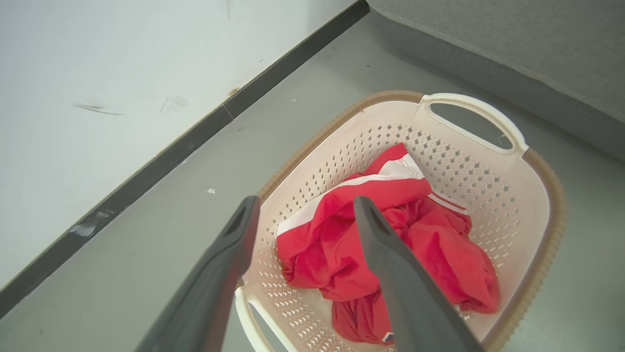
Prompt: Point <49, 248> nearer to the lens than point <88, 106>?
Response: No.

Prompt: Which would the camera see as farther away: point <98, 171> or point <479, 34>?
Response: Point <98, 171>.

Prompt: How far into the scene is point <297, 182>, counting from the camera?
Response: 279 mm.

